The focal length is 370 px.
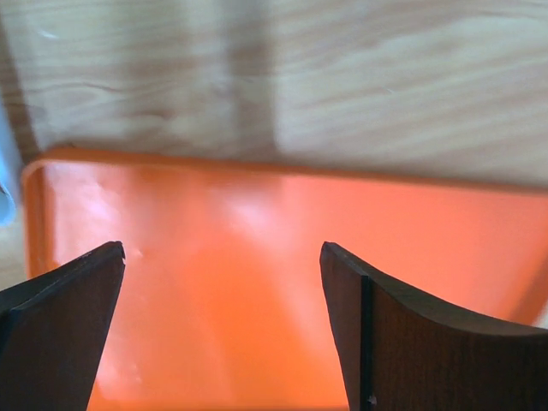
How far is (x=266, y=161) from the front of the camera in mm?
188

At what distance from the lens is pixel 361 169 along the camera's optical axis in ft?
0.667

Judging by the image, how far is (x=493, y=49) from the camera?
0.622 ft

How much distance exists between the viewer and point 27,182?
0.159 metres

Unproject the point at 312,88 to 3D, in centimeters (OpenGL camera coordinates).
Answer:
(1.8, 5.5, -17.6)

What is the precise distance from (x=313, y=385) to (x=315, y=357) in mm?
31

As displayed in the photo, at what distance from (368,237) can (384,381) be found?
14.0 centimetres

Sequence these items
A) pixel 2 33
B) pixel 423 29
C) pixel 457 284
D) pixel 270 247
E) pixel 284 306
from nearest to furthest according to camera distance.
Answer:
pixel 2 33, pixel 423 29, pixel 270 247, pixel 284 306, pixel 457 284

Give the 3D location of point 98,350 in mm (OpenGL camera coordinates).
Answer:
(-59, -49, -119)

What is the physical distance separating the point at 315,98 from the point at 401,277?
0.441 ft

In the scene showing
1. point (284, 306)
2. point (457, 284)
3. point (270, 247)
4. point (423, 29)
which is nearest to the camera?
point (423, 29)

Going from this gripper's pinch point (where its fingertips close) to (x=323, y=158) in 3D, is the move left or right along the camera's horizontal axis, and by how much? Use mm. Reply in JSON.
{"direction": "right", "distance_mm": 47}

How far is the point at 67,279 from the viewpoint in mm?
96

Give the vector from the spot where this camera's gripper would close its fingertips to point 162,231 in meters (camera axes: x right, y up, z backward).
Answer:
(-0.038, 0.005, -0.044)

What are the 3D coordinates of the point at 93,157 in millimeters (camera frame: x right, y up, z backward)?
(-83, 22, -161)

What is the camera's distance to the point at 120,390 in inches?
9.36

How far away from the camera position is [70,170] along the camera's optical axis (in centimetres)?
16.5

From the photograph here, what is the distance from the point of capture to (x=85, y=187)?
0.171 metres

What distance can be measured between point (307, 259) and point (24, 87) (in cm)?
16.9

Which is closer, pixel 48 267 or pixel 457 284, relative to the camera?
pixel 48 267

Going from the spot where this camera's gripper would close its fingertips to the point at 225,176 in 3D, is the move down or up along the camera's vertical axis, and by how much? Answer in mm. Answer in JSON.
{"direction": "up", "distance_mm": 33}

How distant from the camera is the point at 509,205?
9.45 inches

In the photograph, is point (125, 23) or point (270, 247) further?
point (270, 247)

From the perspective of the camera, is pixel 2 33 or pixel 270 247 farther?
pixel 270 247

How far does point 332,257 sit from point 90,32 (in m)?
0.131

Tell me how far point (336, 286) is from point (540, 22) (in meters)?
0.168

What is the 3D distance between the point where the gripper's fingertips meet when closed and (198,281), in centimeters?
7.3
